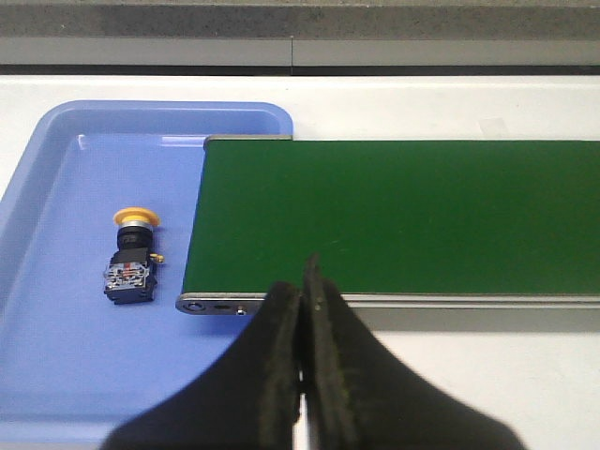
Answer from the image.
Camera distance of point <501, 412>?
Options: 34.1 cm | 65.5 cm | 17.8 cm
34.1 cm

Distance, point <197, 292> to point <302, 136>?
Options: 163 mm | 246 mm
246 mm

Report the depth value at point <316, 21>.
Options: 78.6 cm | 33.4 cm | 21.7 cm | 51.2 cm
51.2 cm

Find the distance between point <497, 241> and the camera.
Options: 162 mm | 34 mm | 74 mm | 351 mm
351 mm

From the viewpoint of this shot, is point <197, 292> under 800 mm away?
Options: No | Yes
Yes

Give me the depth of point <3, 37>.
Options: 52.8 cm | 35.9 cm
52.8 cm

